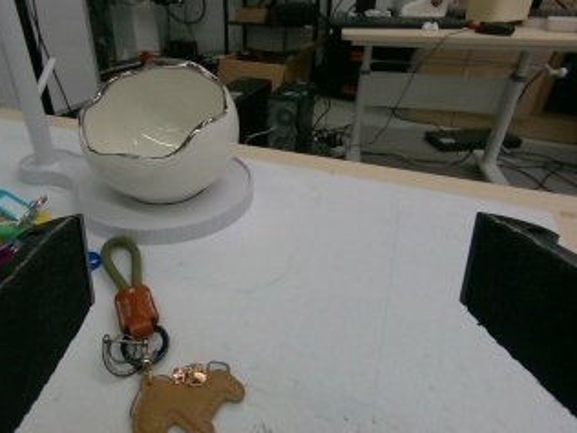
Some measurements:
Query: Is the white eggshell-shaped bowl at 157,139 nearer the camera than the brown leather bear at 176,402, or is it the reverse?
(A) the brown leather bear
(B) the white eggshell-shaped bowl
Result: A
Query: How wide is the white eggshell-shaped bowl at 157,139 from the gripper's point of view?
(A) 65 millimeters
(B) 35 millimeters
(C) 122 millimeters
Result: C
